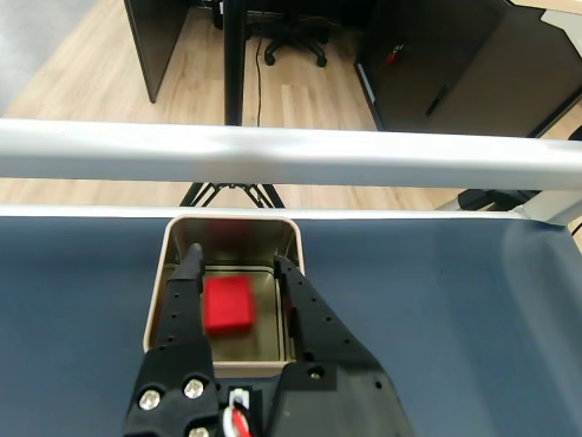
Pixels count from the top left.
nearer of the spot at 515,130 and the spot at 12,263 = spot at 12,263
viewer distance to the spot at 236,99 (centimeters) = 54
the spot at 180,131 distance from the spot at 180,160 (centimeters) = 2
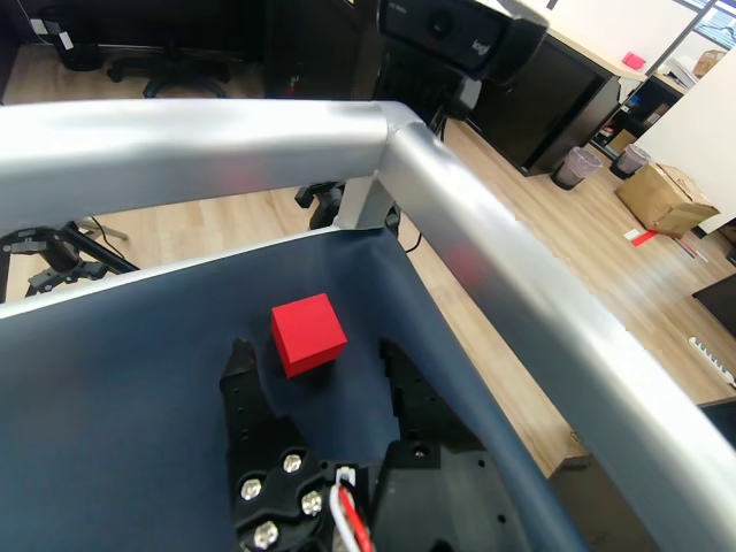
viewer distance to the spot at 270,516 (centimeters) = 7
